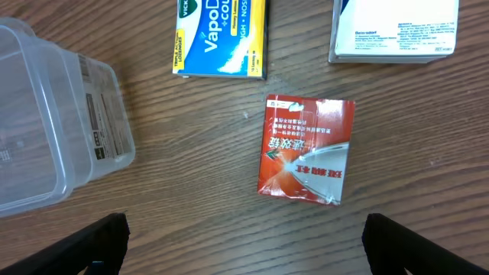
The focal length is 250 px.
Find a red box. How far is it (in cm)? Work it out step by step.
Location: (308, 122)
Endpoints: (300, 199), (311, 98)
Size in the image = sqrt((311 - 300)^2 + (199 - 98)^2) = 102 px
Physical size ≈ 8.4 cm
Distance from the camera = focal length * physical size / size in the image = 250 * 8.4 / 102 = 20.6 cm
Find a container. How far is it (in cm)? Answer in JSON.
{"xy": [66, 142], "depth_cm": 16.9}
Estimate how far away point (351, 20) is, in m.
0.18
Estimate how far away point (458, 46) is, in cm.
20.0
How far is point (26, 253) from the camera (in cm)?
30.8
